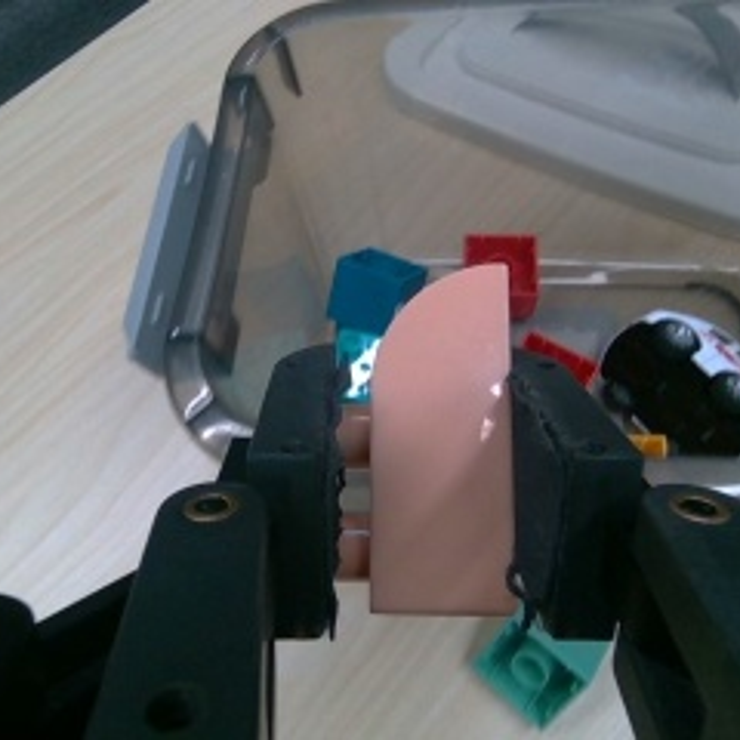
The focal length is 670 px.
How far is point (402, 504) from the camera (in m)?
0.10
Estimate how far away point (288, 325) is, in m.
0.25
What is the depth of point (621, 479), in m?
0.08
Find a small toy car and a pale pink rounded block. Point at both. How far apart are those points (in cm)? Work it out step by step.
Small toy car: pixel (692, 377), depth ~ 24.3 cm
Pale pink rounded block: pixel (445, 448), depth ~ 10.2 cm
Offset in the image plane ~ 10.9 cm
Depth offset = 24.3 - 10.2 = 14.1 cm
Distance = sqrt(offset in the image plane**2 + depth offset**2) = sqrt(10.9**2 + 14.1**2) = 17.8 cm
